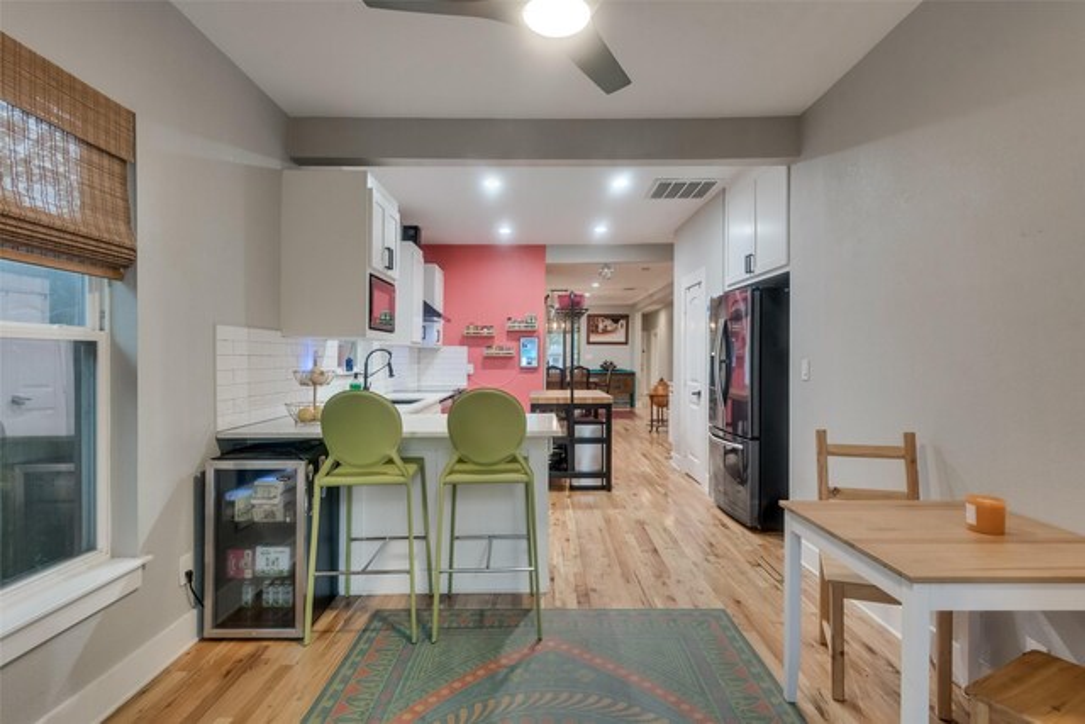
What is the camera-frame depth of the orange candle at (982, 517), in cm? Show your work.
Edge pixels: (964, 515), (1006, 515)
Actual span across the line of sight ≈ 11.9 cm
Span in pixels = 1006 − 964 = 42 px
Focal length ≈ 490 px
Depth = focal length × actual span / span in pixels = 490 × 11.9 / 42 = 138.8 cm
